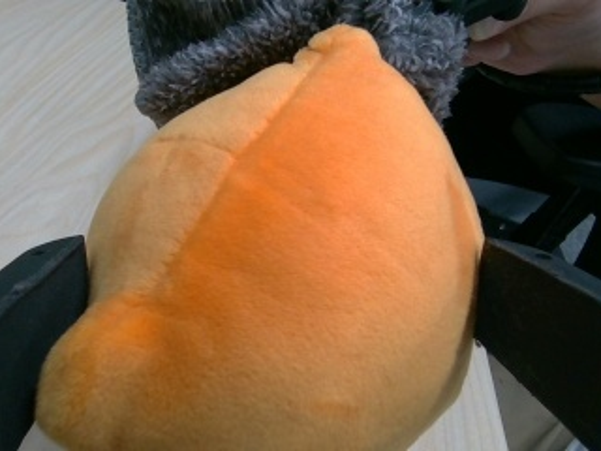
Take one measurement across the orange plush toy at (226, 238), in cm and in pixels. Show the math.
True span: about 8.6 cm
Edges: (89, 238), (481, 238)
Span in pixels = 481 - 89 = 392 px
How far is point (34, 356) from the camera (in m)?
0.069
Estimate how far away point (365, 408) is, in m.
0.067
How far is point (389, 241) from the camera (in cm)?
7.1
